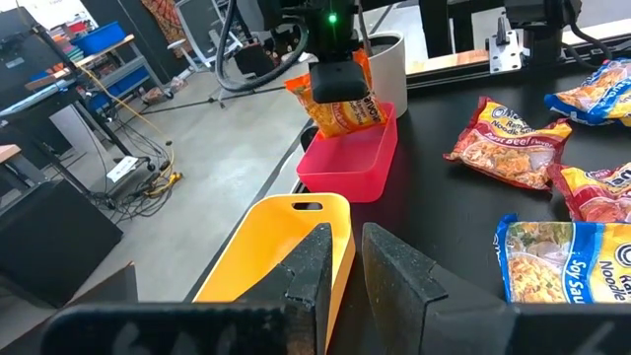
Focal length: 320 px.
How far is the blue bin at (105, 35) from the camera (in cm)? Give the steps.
Real span ~ 53.9 cm
Edge pixels: (79, 49), (121, 29)
Span in pixels = sqrt((121 - 79)**2 + (49 - 29)**2) = 47 px
Distance = focal length * real span / span in pixels = 320 * 53.9 / 47 = 367.0 cm
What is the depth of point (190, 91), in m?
4.67
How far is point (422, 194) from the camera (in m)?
0.45
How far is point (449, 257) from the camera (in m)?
0.36
